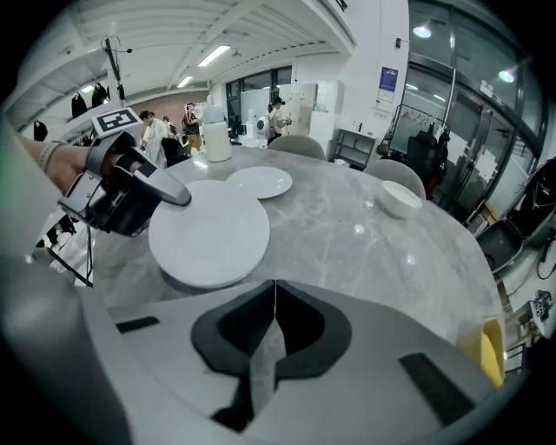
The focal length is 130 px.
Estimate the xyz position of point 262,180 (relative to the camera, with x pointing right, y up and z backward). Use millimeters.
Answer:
(-35, 92, -315)

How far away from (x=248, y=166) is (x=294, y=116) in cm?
301.6

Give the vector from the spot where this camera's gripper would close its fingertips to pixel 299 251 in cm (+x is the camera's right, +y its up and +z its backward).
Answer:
(3.7, 0.6, -7.0)

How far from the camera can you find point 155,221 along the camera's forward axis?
12.1 cm

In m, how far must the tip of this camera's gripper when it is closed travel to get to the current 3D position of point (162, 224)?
0.137

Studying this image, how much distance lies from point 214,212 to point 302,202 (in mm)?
168

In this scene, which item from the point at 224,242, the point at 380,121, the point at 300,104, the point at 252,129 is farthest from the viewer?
the point at 252,129

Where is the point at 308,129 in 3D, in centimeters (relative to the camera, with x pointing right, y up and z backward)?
(68.0, 190.8, -246.8)

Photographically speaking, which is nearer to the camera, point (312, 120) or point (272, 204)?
point (272, 204)

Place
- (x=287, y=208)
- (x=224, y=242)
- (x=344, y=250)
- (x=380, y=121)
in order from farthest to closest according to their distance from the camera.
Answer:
(x=380, y=121), (x=287, y=208), (x=344, y=250), (x=224, y=242)

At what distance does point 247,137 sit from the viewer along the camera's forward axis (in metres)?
3.910

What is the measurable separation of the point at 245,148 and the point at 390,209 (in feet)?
1.946

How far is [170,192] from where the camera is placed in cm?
13.2

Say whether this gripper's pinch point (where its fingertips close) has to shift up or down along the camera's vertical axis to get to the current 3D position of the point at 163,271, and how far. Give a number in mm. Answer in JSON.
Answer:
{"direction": "down", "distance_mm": 20}

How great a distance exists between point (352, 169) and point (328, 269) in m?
0.405

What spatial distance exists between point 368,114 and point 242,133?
3904 mm

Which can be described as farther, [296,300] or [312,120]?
[312,120]

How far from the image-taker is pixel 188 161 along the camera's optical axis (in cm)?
45.2

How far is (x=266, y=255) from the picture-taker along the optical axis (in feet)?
0.563

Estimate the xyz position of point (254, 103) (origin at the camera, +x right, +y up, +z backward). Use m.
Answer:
(-0.706, 3.623, -3.366)

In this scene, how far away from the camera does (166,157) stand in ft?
2.354

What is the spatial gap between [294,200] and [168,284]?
0.251 m

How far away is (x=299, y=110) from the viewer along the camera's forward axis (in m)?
2.369

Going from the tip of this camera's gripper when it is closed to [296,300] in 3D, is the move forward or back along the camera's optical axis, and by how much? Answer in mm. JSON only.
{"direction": "back", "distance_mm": 30}

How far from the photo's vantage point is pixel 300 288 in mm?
88

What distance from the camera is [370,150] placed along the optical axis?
2.144 meters

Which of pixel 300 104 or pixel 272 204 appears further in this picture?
pixel 300 104
